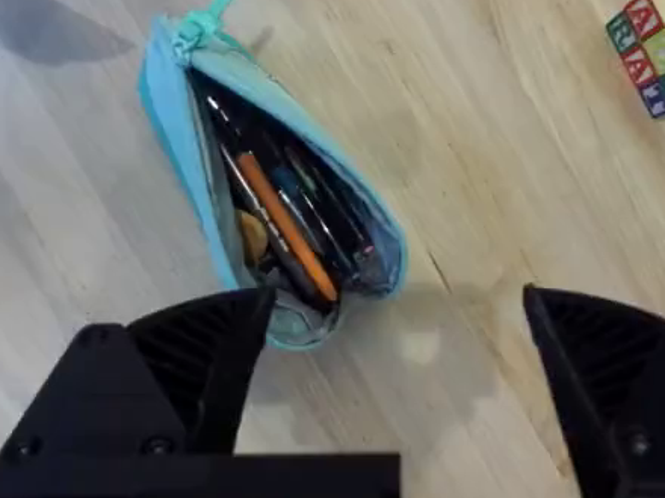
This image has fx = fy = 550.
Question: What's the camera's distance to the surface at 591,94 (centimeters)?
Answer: 43.4

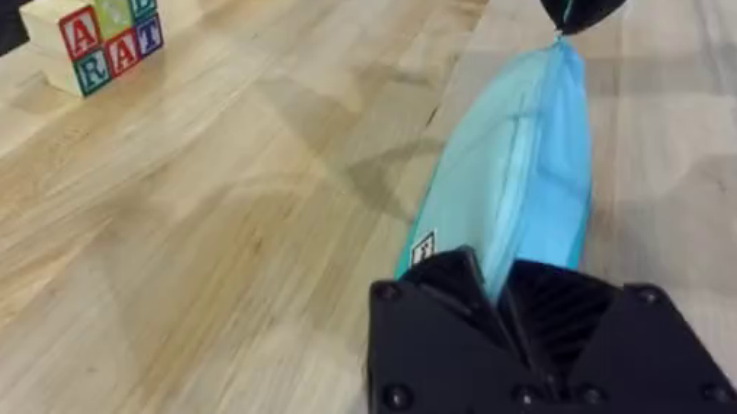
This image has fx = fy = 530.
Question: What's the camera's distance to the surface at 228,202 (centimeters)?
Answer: 31.5

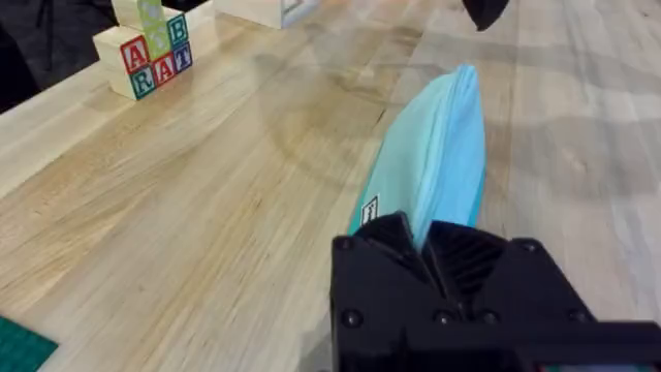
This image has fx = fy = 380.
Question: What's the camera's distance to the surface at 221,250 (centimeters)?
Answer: 26.6

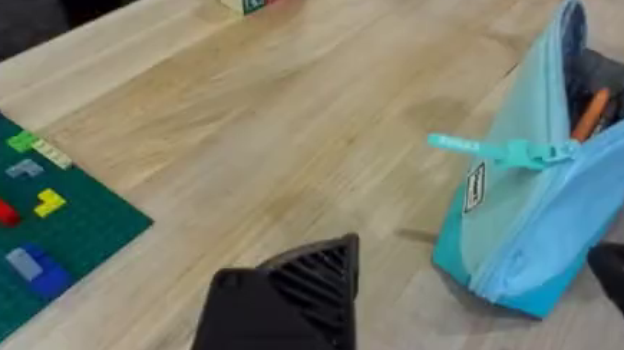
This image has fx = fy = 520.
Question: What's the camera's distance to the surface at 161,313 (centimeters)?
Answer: 29.3

